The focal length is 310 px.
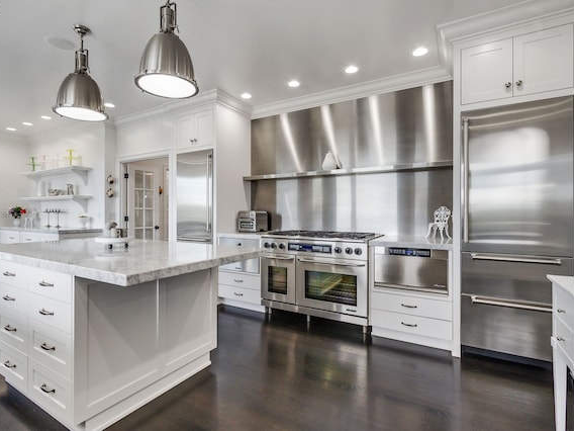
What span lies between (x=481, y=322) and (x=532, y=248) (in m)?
0.69

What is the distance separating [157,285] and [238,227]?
2283 millimetres

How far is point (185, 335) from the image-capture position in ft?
7.17

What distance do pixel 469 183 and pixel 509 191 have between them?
27cm

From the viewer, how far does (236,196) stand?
4258 millimetres

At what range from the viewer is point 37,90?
12.2 ft

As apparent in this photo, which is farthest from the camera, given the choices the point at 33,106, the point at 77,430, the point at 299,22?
the point at 33,106

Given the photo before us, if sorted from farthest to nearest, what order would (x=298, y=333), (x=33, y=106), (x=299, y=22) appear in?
1. (x=33, y=106)
2. (x=298, y=333)
3. (x=299, y=22)

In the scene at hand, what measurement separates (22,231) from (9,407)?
14.4ft

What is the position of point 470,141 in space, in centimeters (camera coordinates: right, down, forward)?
(149, -60, 259)

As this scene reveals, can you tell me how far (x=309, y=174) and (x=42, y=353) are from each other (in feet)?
9.90

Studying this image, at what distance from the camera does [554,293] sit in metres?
1.67

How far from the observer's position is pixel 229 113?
4.11m

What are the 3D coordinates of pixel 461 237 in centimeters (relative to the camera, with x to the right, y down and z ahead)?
(144, 18, 264)

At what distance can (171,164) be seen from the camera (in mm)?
4352

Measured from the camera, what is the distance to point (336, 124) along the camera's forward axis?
3969 mm

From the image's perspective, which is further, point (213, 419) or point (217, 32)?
point (217, 32)

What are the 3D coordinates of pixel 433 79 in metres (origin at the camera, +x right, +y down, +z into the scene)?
(1.53, -1.43, 3.33)

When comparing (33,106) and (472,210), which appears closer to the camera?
(472,210)

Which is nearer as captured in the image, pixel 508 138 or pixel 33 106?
pixel 508 138

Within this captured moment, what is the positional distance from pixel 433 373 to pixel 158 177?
5208mm

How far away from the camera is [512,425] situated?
1816 mm

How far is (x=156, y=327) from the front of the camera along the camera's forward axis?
197 centimetres
